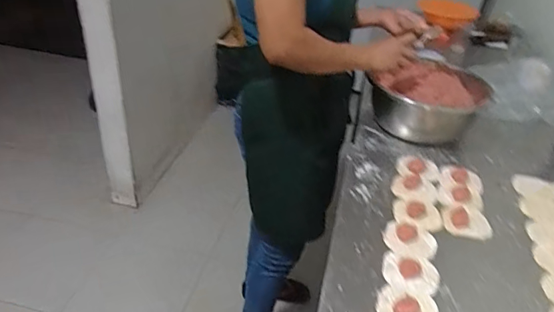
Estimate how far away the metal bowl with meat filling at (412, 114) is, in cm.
108.3
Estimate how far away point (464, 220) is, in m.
0.82
